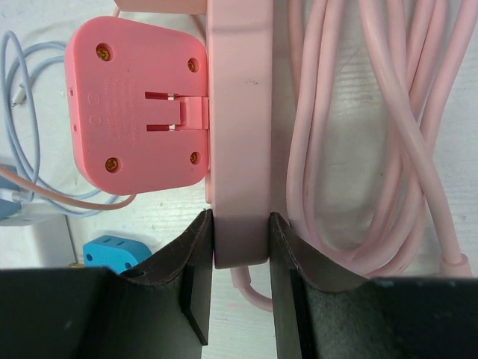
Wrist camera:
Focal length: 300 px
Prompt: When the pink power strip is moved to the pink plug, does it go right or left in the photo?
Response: left

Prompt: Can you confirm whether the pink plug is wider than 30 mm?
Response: yep

